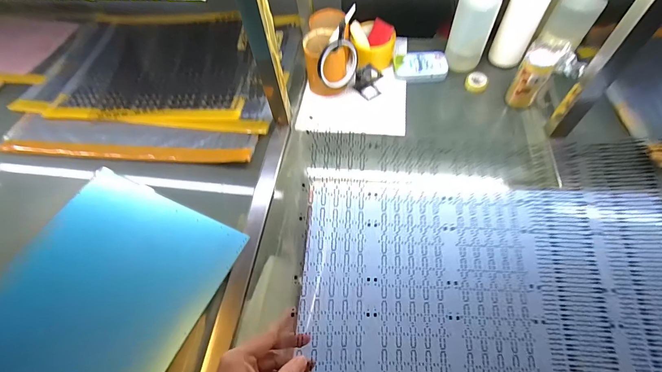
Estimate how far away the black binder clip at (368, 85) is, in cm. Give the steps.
Endpoints: (368, 64), (368, 100)
True size ≈ 7.4 cm
Apparent size = 100 - 64 = 36 px
Focal length ≈ 310 px
Distance = focal length × true size / apparent size = 310 × 7.4 / 36 = 63.7 cm
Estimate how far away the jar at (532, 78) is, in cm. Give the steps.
Endpoints: (547, 48), (515, 108)
True size ≈ 12.7 cm
Apparent size = √((547 - 515)² + (108 - 48)²) = 68 px
Distance = focal length × true size / apparent size = 310 × 12.7 / 68 = 57.9 cm
